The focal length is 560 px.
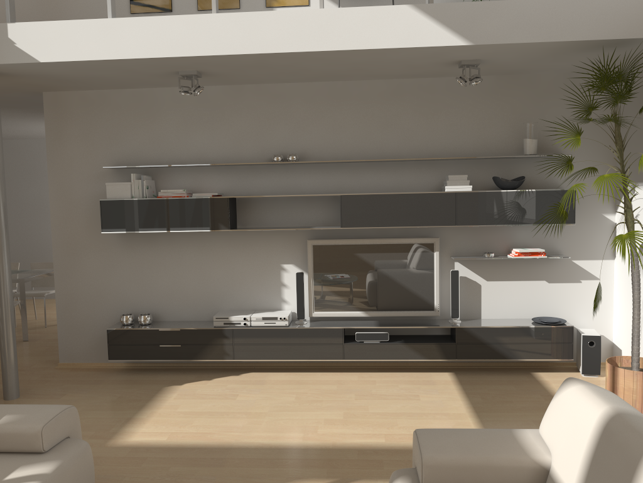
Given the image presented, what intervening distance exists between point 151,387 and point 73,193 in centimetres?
204

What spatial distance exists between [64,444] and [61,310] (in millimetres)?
2996

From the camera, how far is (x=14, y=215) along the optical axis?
30.9 ft

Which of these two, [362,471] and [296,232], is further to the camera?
[296,232]

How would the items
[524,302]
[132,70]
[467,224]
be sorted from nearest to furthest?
[132,70] < [467,224] < [524,302]

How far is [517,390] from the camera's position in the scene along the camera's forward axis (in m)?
4.64

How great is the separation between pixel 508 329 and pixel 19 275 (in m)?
5.79

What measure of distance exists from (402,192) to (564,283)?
5.66 ft

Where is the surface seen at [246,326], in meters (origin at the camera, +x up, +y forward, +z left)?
(-0.78, 5.16, 0.69)

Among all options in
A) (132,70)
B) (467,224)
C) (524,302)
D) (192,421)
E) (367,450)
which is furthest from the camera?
(524,302)

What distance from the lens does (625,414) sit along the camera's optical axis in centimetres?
200

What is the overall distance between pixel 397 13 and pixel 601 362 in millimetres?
3650

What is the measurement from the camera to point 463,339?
497cm

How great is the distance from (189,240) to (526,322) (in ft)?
10.6

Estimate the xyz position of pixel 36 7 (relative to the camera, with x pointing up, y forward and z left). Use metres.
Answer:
(2.22, 5.29, 2.70)

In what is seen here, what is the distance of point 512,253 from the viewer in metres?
5.09

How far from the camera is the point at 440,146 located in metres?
5.14

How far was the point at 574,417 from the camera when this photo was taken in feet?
7.11

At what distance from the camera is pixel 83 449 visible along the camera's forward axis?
284 centimetres

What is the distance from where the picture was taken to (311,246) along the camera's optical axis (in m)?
5.21

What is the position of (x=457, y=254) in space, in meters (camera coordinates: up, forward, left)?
(-0.12, 5.21, -1.27)

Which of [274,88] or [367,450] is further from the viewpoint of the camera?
[274,88]

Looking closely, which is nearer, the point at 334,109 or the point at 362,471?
the point at 362,471
